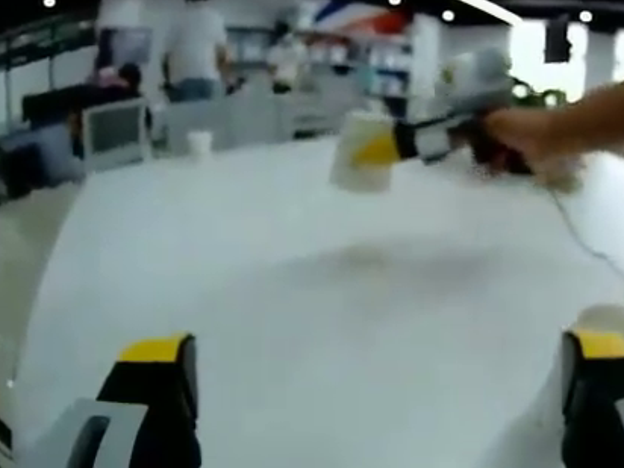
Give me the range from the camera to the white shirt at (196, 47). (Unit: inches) 76.3
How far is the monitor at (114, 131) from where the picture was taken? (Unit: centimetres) 165.9
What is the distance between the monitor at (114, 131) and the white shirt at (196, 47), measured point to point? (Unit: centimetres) 84.2
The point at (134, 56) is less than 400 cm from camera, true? Yes.
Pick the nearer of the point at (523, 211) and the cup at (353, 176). cup at (353, 176)
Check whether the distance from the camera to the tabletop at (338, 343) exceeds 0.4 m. No.
